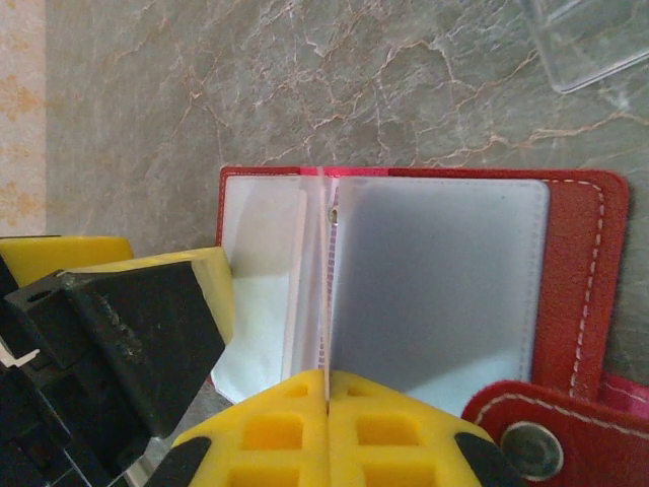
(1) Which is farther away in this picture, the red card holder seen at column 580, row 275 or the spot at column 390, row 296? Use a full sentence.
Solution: Checking the red card holder seen at column 580, row 275 against the spot at column 390, row 296, the farther from the camera turns out to be the spot at column 390, row 296.
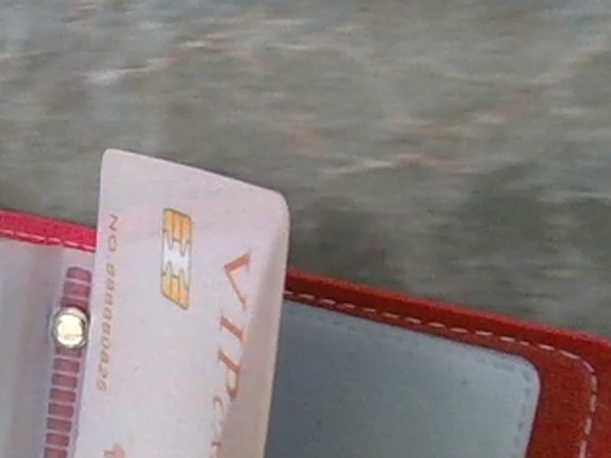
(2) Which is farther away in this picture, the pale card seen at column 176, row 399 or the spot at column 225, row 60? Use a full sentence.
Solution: Checking the pale card seen at column 176, row 399 against the spot at column 225, row 60, the farther from the camera turns out to be the spot at column 225, row 60.
